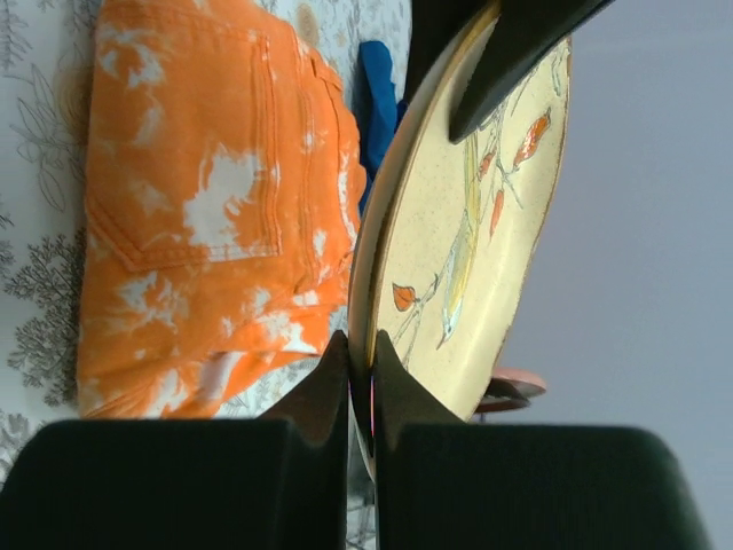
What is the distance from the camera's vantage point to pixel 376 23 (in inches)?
21.19

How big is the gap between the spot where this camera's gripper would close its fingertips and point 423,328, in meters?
0.04

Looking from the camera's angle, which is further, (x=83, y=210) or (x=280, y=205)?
(x=280, y=205)

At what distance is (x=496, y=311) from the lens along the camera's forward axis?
0.26 metres

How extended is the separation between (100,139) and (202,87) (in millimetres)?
66

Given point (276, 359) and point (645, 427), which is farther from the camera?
point (645, 427)

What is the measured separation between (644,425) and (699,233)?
32.4cm

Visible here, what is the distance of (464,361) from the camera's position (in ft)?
0.77

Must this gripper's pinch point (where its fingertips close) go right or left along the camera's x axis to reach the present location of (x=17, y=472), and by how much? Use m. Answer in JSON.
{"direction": "left", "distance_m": 0.024}

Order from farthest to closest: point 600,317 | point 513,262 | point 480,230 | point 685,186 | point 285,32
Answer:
1. point 600,317
2. point 685,186
3. point 285,32
4. point 513,262
5. point 480,230

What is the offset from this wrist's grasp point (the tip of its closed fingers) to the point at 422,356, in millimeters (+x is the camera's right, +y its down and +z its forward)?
(24, 13, 39)

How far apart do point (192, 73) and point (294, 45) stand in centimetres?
12.6

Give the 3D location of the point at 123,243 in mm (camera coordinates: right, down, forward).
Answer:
(-115, -17, 210)

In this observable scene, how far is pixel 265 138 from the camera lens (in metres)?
0.30

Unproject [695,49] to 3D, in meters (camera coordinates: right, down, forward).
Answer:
(0.453, -0.317, 0.614)

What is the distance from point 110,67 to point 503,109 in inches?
7.06

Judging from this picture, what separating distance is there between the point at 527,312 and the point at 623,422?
0.24m

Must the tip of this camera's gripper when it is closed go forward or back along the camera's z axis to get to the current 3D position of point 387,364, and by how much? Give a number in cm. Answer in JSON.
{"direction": "back", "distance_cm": 4.0}

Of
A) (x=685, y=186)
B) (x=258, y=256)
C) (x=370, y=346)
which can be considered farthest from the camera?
(x=685, y=186)

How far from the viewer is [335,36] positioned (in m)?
0.44

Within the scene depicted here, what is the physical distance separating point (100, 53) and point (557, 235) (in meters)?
0.68

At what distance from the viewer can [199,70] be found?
0.798 ft

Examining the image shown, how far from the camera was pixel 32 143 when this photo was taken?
196 millimetres

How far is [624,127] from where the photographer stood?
26.08 inches

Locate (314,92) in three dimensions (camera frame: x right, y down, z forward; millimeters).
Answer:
(-42, -149, 355)

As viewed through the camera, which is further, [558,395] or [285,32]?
[558,395]

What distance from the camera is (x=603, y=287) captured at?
71.9cm
